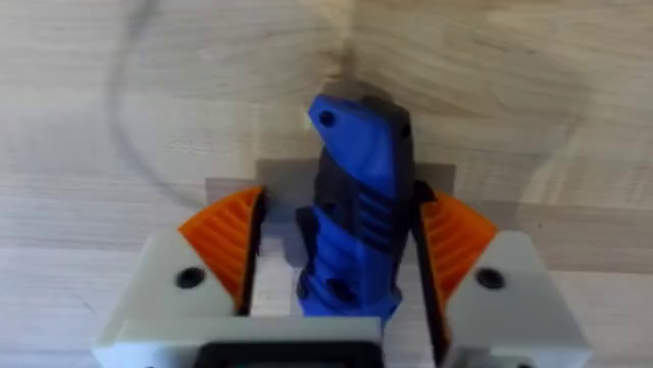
1. Report the depth value at the spot at (12, 112). Report lengths in centimeters. Number only.
17.3
2. Report the depth value at the spot at (38, 326). Report lengths in centimeters. Number only.
23.5
3. Report the depth value at the spot at (141, 182). Report lengths in centimeters. Number only.
19.1
4. Report the depth value at the spot at (350, 244). Report lengths in centimeters. Number only.
18.5
5. Report the depth value at the spot at (74, 183). Report lengths in centimeters. Number only.
19.0
6. Report the depth value at the spot at (242, 148). Report lengths in centimeters. Number only.
18.3
